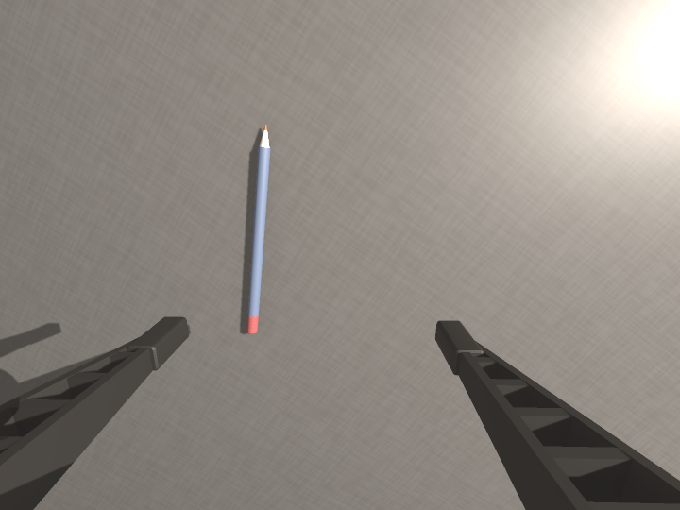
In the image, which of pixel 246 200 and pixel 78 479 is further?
pixel 78 479

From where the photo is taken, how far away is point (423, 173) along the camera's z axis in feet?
0.658

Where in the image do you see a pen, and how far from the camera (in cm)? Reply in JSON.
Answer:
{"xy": [258, 231], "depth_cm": 20.8}

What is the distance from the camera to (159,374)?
24.9cm

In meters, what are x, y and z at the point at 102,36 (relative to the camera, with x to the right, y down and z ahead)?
(-0.144, -0.132, 0.190)

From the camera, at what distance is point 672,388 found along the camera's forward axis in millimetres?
229

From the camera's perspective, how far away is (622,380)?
9.05 inches

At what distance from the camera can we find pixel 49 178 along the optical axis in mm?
214

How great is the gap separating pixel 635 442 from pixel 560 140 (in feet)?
0.785

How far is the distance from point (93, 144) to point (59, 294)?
116 mm

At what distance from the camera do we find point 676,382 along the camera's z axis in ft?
0.748

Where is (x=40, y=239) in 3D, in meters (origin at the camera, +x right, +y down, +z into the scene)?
(-0.215, -0.011, 0.225)

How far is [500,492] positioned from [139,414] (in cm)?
30.6

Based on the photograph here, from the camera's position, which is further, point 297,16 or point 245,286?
point 245,286

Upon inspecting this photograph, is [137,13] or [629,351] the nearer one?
[137,13]

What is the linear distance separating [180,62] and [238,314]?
167mm

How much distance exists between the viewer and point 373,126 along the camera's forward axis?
0.195 meters

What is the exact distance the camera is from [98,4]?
0.186 metres
